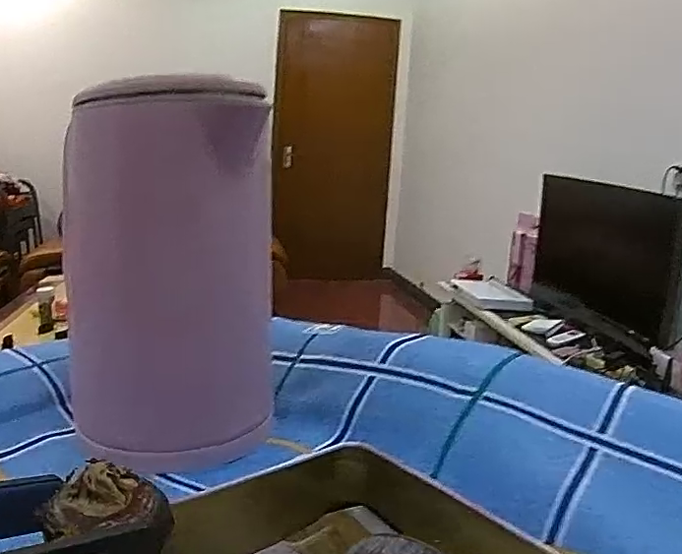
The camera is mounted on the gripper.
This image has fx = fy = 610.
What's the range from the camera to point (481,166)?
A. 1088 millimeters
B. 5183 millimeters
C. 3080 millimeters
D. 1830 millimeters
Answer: C
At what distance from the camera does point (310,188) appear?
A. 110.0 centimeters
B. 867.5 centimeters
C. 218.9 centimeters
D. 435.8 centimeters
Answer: D
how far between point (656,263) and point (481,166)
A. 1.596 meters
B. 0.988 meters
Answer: A
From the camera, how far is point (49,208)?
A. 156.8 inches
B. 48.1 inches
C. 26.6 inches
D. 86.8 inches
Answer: A
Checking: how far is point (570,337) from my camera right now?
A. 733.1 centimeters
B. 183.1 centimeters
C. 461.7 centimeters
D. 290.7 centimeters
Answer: B
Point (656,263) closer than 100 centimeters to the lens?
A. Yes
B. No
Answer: B
